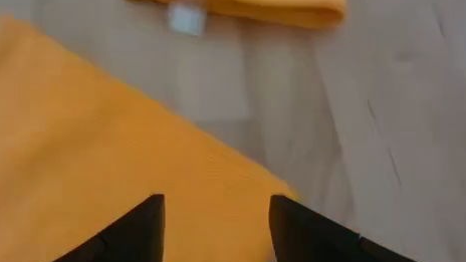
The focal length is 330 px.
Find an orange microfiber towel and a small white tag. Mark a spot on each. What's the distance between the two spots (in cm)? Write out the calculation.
Orange microfiber towel: at (37, 147), depth ~ 17.1 cm
Small white tag: at (187, 12), depth ~ 20.7 cm
Gap across the image ~ 11.7 cm
Depth gap = 20.7 - 17.1 = 3.6 cm
Distance = sqrt(gap across the image**2 + depth gap**2) = sqrt(11.7**2 + 3.6**2) = 12.2 cm
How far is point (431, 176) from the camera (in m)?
0.181
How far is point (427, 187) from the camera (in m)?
0.179
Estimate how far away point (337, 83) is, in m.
0.199
